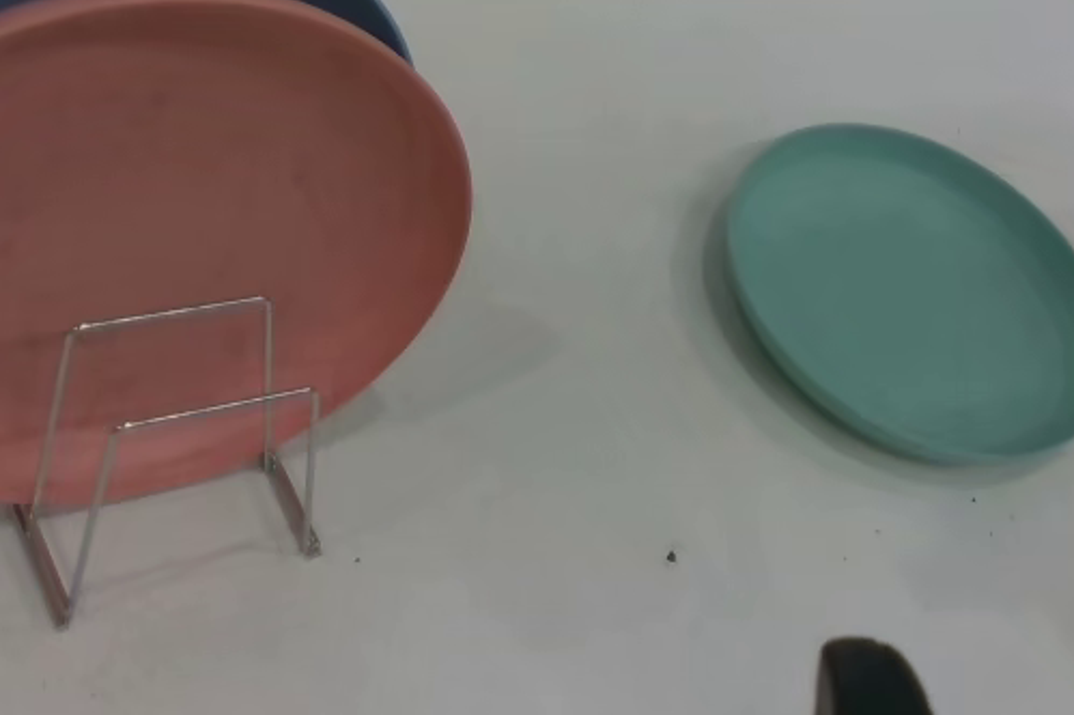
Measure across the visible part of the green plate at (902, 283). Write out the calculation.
Real size ≈ 19.9 cm
Edge pixels: (769, 149), (1062, 441)
Size in the image = sqrt((1062 - 769)^2 + (441 - 149)^2) = 414 px
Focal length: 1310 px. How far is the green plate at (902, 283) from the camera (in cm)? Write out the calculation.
Depth = focal length * real size / size in the image = 1310 * 19.9 / 414 = 63.0 cm
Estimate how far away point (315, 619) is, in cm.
45.2
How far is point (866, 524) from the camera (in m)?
0.553
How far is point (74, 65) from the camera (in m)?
0.333
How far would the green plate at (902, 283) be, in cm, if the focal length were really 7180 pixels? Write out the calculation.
Depth = focal length * real size / size in the image = 7180 * 19.9 / 414 = 345.1 cm
